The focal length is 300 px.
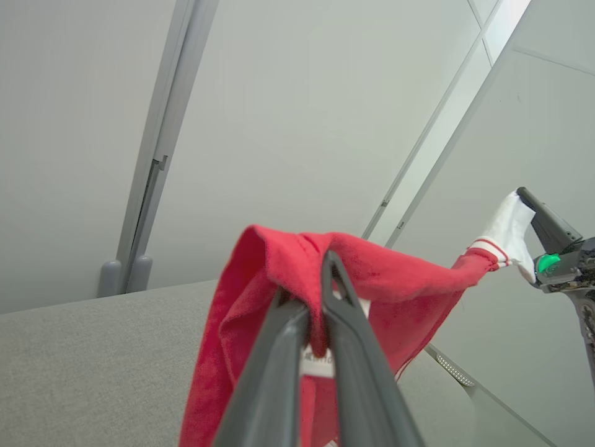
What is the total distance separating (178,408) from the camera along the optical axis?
1.093 feet

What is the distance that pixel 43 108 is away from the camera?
0.496 m

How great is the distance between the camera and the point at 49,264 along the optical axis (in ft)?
2.033

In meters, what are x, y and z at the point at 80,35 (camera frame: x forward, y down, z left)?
(0.481, -0.289, 0.333)

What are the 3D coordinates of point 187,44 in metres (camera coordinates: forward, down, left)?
(0.592, -0.339, 0.208)

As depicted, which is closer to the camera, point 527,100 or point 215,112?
point 215,112

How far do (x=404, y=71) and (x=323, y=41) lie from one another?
400mm

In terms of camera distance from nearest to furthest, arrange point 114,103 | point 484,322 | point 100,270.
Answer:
point 114,103 < point 100,270 < point 484,322

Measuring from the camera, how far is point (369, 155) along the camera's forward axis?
1.158 meters

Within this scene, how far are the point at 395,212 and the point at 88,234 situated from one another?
44.99 inches

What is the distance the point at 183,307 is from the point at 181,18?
50.9cm

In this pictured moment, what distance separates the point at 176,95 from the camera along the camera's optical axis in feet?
2.061

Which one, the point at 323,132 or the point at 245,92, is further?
the point at 323,132

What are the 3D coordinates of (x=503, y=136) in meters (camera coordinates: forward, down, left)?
(1.005, -0.308, -0.723)

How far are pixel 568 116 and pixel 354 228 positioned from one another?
86.0cm

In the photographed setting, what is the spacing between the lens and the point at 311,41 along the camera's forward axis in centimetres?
75.5

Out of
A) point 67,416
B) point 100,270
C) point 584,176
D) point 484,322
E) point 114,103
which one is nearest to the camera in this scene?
point 67,416

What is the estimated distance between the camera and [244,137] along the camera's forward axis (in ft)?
2.548

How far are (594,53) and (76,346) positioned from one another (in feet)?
4.698

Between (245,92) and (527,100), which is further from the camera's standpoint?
(527,100)

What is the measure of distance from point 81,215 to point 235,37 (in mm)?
473

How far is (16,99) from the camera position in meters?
0.468

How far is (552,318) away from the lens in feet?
2.986
